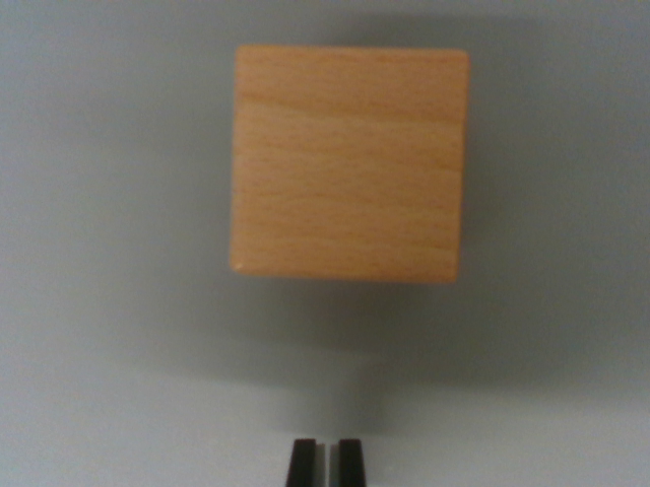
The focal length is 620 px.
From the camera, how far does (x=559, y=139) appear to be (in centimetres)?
15.8

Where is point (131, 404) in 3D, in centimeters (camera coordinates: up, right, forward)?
(-4.1, -5.2, 16.4)

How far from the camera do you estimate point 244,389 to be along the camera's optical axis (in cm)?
16.3

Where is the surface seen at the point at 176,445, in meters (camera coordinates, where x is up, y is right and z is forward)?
(-0.052, -0.040, 0.164)

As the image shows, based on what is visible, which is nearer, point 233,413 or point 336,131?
point 336,131

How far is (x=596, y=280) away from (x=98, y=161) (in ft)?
0.433

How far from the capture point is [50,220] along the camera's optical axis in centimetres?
16.4

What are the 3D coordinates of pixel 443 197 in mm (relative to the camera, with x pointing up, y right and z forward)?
(10, 22, 117)

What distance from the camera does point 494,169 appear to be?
159 mm

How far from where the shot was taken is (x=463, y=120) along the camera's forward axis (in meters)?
0.117

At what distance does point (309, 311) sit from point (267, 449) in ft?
0.124

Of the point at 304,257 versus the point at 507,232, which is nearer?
the point at 304,257

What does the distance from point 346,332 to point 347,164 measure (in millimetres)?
58

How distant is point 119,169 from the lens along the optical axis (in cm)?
16.3

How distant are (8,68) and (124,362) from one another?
0.270 ft

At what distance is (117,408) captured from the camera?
0.540 feet

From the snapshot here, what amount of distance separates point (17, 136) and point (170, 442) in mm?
90

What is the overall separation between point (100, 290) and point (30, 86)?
56mm

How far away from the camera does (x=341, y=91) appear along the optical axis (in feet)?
0.387

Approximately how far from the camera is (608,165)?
0.158 meters
